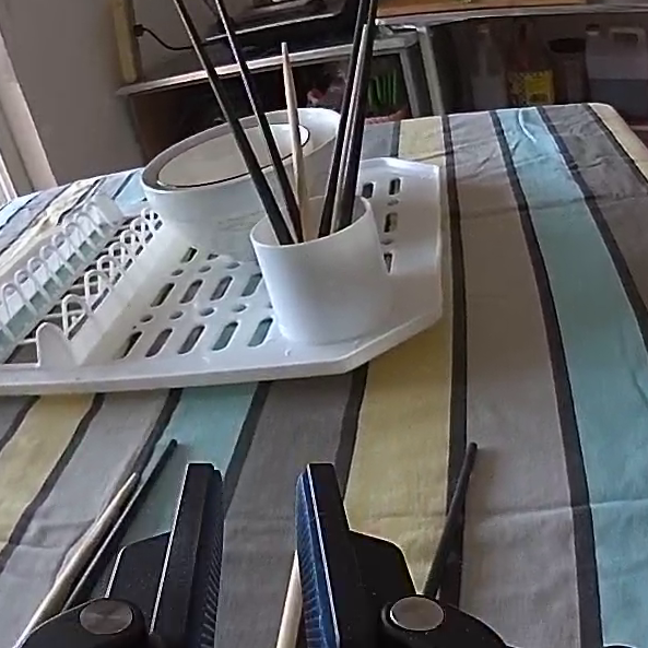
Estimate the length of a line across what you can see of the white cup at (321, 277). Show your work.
True size: about 5.8 cm
Endpoints: (268, 290), (384, 262)
Size in the image = sqrt((384 - 268)^2 + (290 - 262)^2) = 119 px
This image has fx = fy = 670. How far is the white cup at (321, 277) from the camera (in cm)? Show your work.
Depth = focal length * true size / size in the image = 670 * 5.8 / 119 = 32.7 cm
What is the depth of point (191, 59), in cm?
144.1
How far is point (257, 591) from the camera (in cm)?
22.9
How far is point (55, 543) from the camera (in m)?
0.274
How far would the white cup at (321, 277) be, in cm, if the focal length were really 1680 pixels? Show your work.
Depth = focal length * true size / size in the image = 1680 * 5.8 / 119 = 81.9 cm
